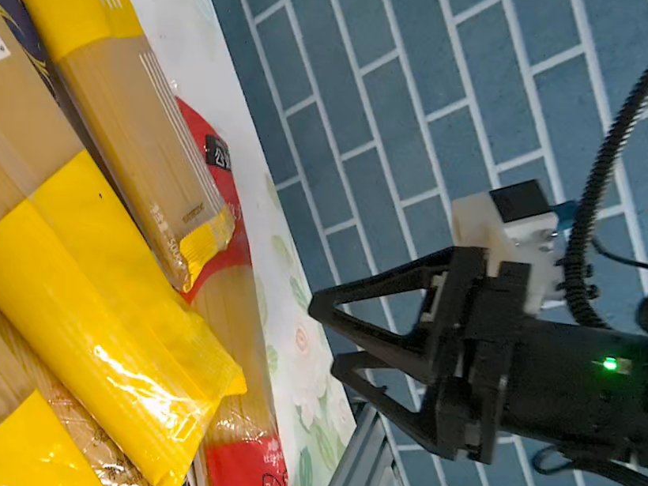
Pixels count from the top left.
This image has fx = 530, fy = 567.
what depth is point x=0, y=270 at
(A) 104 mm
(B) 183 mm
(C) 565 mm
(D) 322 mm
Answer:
B
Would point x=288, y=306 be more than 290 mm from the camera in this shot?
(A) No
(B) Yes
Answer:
B
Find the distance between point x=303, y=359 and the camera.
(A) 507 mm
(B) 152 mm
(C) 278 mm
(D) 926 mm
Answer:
A
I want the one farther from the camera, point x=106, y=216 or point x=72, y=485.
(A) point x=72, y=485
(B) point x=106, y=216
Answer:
B
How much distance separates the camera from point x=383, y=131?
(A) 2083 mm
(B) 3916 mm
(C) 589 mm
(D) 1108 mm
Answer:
C
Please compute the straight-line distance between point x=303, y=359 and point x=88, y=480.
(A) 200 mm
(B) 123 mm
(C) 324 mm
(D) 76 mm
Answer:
C
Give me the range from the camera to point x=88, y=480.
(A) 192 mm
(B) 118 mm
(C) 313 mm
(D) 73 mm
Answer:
A
